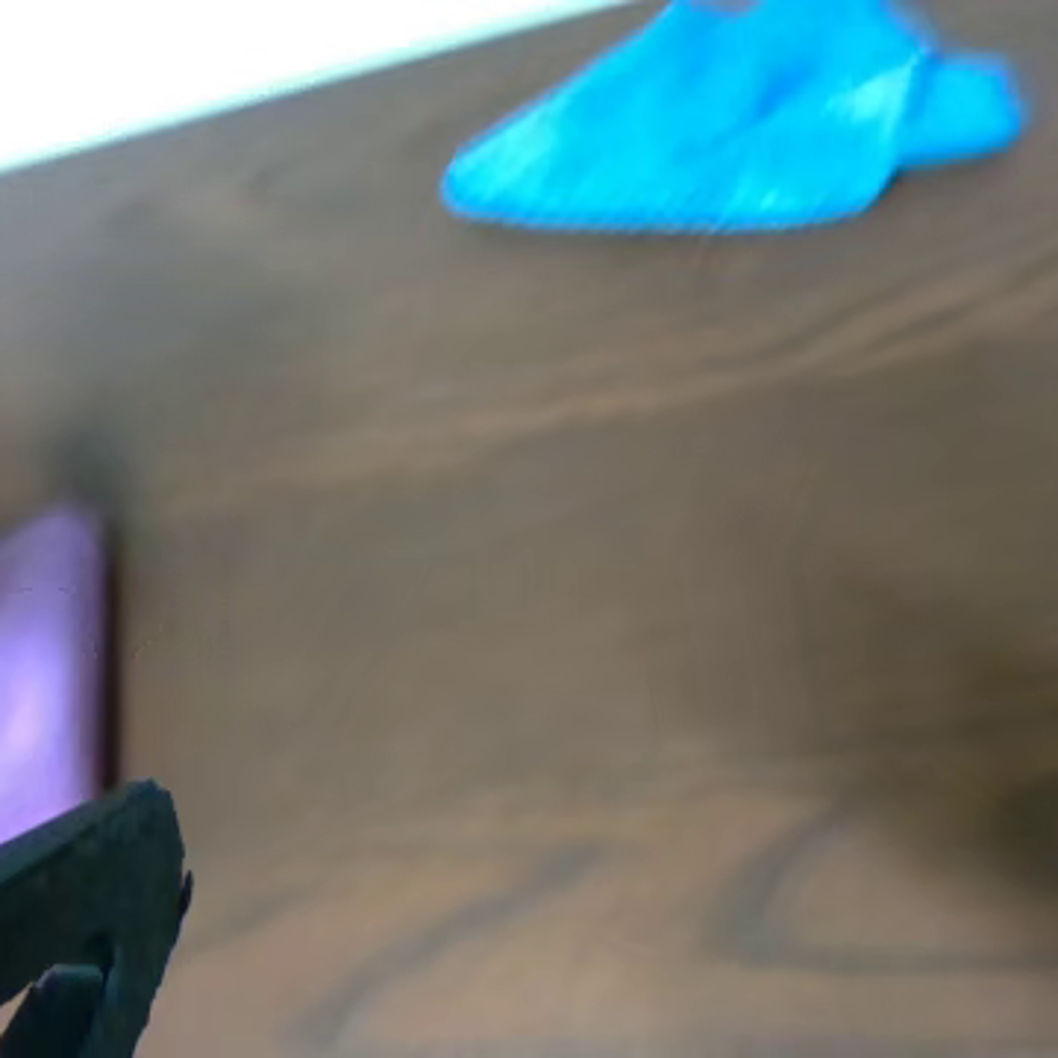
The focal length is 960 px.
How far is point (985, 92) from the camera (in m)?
0.460
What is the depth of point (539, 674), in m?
0.356
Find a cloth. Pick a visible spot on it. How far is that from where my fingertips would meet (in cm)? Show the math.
Where the fingertips would meet: pixel (632, 875), depth ≈ 9.5 cm
Cloth: pixel (750, 116), depth ≈ 46.4 cm
Ahead = object depth - fingertip depth = 46.4 - 9.5 = 36.9 cm
Right of the fingertips ≈ 5.7 cm
Down from the fingertips ≈ -23.4 cm
Distance = √(ahead² + right² + down²) = √(36.9² + 5.7² + (-23.4)²) = 44.1 cm
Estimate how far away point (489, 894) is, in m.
0.315
